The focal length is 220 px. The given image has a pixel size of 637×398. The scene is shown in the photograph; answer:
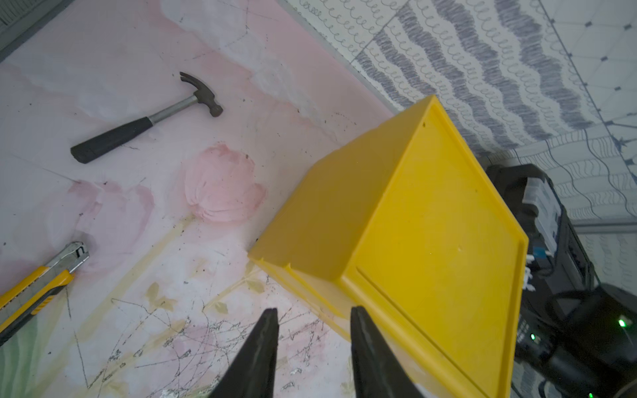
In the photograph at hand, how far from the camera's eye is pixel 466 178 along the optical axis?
214mm

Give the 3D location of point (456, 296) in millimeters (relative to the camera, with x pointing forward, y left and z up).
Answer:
(179, -114, -76)

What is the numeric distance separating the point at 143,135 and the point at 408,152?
12.48 inches

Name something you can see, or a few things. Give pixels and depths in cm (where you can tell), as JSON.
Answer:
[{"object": "yellow utility knife", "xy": [35, 293]}, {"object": "hammer", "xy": [150, 120], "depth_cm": 28.5}]

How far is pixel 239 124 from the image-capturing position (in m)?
0.348

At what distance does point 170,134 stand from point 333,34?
366 mm

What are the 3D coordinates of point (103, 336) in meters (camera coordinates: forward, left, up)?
(0.236, 0.225, -0.141)

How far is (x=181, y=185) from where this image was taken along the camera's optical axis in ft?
0.971

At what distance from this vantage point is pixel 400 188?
0.167 m

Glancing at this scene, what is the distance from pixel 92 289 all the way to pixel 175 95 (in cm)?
24.2

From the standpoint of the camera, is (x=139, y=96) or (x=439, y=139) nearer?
(x=439, y=139)

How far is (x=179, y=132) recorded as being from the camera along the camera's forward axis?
307 millimetres

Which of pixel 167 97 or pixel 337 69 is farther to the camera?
pixel 337 69

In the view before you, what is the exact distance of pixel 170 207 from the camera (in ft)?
0.937

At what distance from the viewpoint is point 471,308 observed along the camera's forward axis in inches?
7.25

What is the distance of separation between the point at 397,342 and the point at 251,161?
0.939ft

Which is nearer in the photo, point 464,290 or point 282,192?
point 464,290

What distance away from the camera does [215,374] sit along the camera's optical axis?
27.5cm
